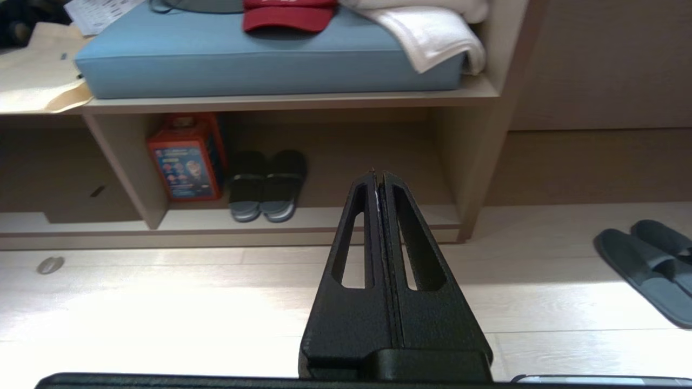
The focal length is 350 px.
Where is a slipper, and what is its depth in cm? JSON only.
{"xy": [287, 174], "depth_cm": 99.8}
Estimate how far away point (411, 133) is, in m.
1.20
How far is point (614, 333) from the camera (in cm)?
76.1
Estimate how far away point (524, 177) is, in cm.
113.6
